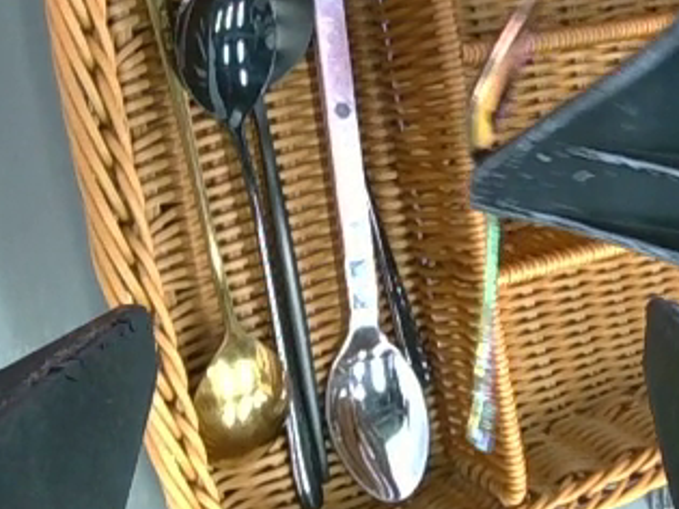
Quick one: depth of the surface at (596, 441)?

It's 369 mm away.

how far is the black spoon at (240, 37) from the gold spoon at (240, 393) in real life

Best guess: 128 mm.

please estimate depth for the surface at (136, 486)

It's roughly 324 mm from the lens.

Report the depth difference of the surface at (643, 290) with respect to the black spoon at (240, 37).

by 125 mm

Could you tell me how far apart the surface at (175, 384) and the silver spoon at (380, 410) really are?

It comes to 96 mm.

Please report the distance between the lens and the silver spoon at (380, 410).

I'd estimate 330 mm.

